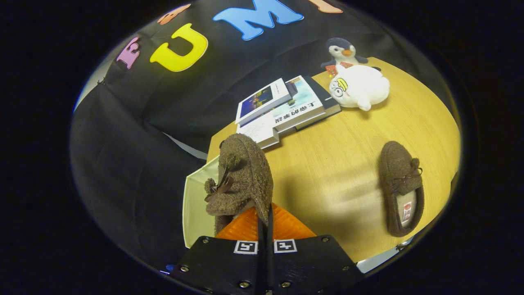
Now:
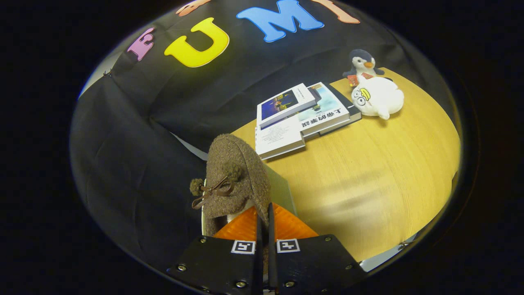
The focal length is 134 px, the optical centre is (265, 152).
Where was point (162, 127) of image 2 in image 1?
[157, 129]
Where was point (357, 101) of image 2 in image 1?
[334, 92]
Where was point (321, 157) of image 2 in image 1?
[296, 154]
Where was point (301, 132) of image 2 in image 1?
[274, 128]
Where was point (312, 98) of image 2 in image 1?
[286, 93]
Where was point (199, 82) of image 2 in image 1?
[185, 84]
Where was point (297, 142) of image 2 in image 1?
[270, 138]
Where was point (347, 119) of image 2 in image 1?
[322, 112]
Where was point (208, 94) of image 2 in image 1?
[194, 95]
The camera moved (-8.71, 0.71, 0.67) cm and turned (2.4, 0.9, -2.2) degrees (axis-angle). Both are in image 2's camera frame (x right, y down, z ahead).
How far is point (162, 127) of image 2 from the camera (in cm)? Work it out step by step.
Match in image 1: (157, 129)
Lens distortion: too large to triangulate
Depth ≈ 78.7 cm
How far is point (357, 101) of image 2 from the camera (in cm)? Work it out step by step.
Match in image 1: (334, 92)
Lens distortion: too large to triangulate
Depth ≈ 33.2 cm
